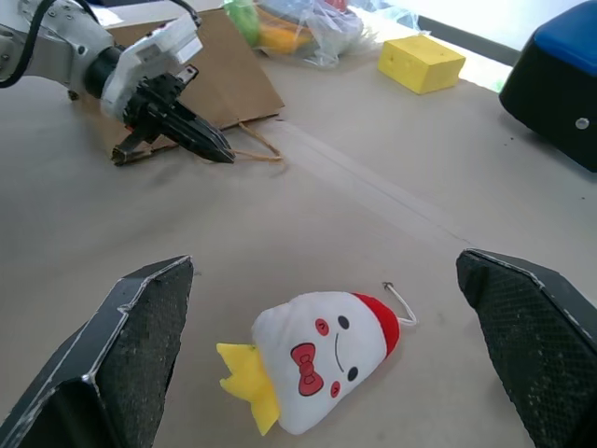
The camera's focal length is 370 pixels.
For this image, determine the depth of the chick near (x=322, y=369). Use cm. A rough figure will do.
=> 20 centimeters.
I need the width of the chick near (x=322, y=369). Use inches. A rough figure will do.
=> 3 inches.
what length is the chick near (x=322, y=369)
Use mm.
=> 103 millimeters.
